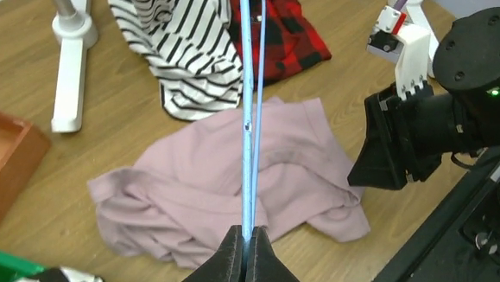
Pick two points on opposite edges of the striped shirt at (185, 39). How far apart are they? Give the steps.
Real size ≈ 13.6 cm
Endpoints: (137, 53), (227, 27)
Size in the image = √((227 − 137)² + (53 − 27)²) = 94 px
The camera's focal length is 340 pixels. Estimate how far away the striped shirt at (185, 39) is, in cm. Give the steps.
Depth = focal length × real size / size in the image = 340 × 13.6 / 94 = 49.2 cm
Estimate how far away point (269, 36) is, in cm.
52.4
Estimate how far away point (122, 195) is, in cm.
38.2
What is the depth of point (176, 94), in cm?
48.5
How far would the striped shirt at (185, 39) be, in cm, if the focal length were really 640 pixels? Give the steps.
Depth = focal length × real size / size in the image = 640 × 13.6 / 94 = 92.6 cm
